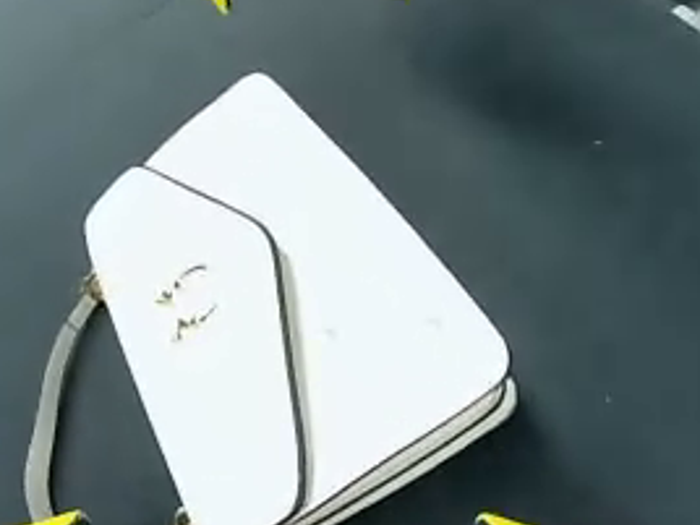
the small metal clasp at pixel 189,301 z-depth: 0.223 meters
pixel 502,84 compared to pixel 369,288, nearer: pixel 369,288
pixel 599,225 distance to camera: 0.251 meters
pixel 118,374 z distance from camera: 0.287 meters
